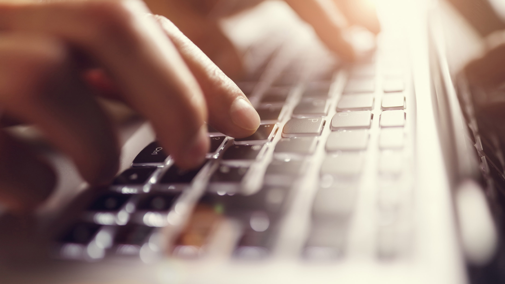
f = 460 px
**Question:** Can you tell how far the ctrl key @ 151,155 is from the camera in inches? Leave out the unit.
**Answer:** 7.4

